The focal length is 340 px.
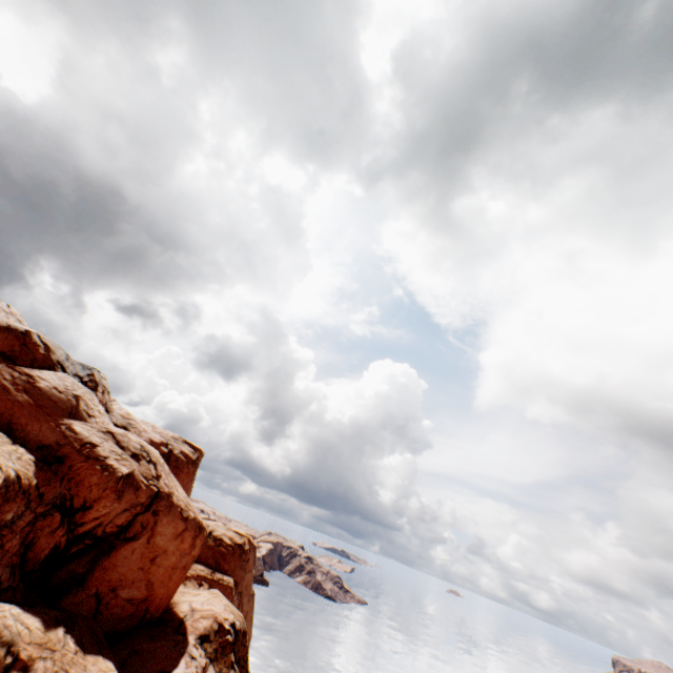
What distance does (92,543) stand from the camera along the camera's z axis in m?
24.3

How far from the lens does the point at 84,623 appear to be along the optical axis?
19781 mm

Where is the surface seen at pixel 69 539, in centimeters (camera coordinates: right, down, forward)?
(-1755, 1340, 2216)

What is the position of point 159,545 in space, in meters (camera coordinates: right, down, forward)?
(-14.68, 17.29, 27.88)

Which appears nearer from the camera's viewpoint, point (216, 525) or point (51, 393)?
point (51, 393)

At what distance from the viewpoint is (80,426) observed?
25625 mm

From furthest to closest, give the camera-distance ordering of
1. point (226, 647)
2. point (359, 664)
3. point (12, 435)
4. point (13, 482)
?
point (359, 664)
point (226, 647)
point (12, 435)
point (13, 482)

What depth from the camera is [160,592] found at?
2758cm

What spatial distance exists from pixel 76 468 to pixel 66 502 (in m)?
2.11

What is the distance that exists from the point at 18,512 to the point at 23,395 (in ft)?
27.4

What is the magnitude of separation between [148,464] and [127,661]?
42.7 feet

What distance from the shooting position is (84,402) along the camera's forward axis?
27.7 metres

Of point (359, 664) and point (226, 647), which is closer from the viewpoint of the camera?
point (226, 647)

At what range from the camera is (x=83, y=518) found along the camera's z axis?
22.8 meters

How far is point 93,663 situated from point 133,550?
354 inches

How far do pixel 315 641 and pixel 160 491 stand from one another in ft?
257

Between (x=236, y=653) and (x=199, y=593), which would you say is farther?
(x=199, y=593)

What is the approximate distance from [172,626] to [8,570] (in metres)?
14.9

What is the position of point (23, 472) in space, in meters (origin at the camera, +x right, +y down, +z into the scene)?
(-18.49, 8.05, 19.89)

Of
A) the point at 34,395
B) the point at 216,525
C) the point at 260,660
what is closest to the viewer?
the point at 34,395

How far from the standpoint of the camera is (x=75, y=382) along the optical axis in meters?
28.7

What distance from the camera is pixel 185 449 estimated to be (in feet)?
130

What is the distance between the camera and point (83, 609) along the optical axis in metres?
23.7
